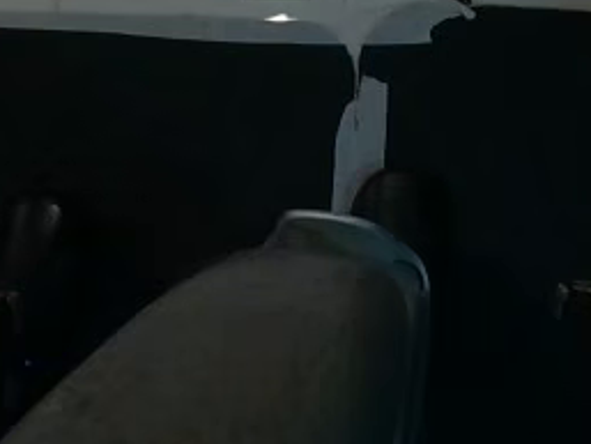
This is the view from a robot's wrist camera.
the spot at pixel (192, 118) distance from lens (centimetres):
65.2
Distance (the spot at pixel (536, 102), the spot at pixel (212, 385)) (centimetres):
51.2
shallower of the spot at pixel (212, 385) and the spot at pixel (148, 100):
spot at pixel (212, 385)
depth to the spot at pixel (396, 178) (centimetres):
63.3
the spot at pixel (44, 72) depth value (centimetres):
66.3
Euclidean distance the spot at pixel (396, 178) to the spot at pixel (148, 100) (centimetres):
18.3
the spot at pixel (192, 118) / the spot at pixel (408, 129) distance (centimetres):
15.0
